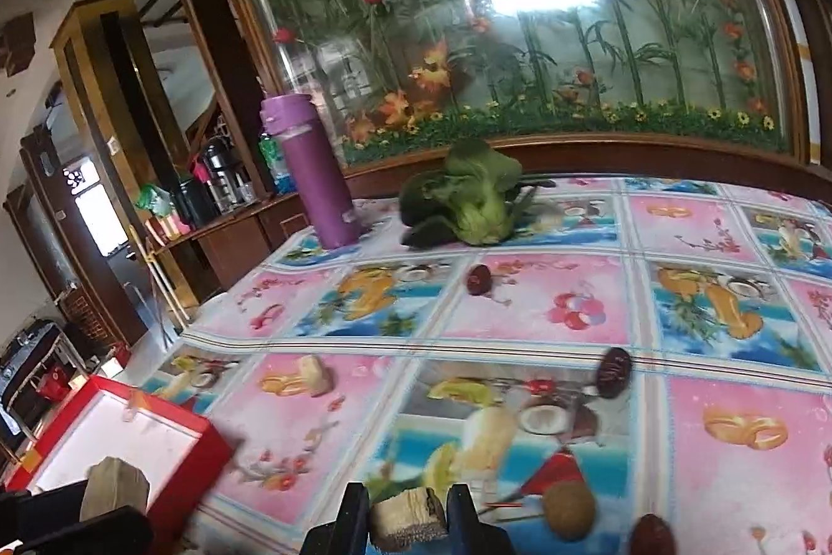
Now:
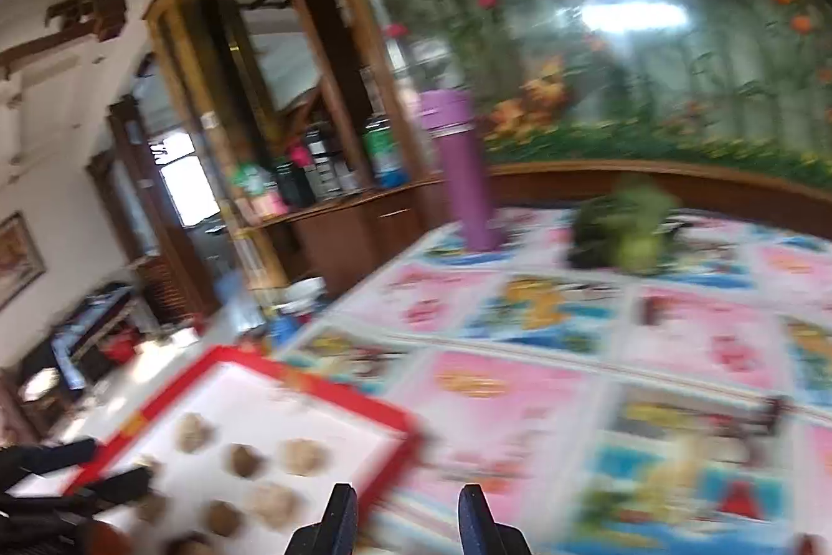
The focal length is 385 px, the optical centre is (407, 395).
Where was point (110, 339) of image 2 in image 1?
[41, 379]
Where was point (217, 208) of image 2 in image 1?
[126, 234]
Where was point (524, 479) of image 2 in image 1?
[306, 474]
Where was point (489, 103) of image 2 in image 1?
[376, 97]
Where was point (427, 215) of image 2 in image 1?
hidden
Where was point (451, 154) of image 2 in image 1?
[295, 155]
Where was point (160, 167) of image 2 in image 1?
[75, 198]
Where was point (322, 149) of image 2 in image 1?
[220, 162]
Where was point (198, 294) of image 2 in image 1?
[117, 323]
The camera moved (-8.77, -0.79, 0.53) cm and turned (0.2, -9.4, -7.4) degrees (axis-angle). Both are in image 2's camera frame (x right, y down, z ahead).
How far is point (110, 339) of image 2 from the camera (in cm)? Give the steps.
In image 1: (41, 379)
Lens distortion: too large to triangulate
Depth by eye ≈ 311.7 cm
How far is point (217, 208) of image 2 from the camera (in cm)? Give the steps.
In image 1: (126, 234)
Lens distortion: too large to triangulate
Depth by eye ≈ 184.5 cm
